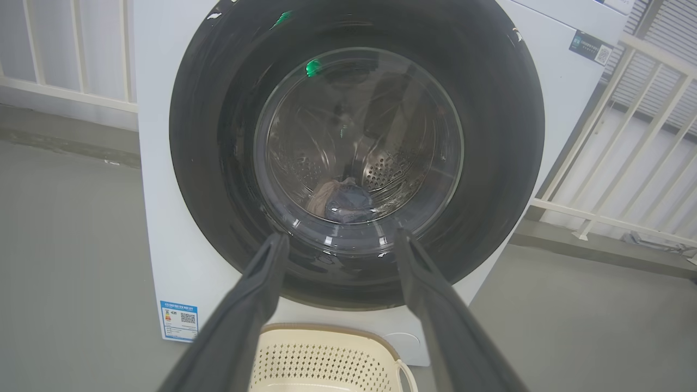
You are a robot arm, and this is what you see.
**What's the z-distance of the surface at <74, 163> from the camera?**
Around 0.975 m.

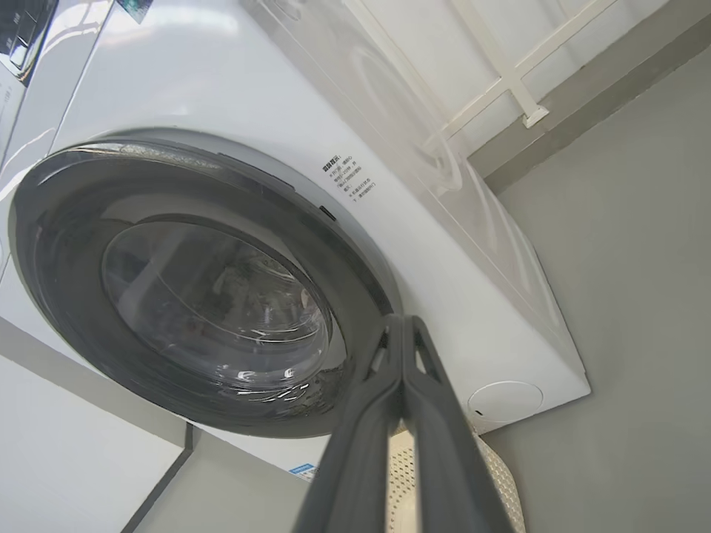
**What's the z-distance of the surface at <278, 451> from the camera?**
Around 0.685 m.

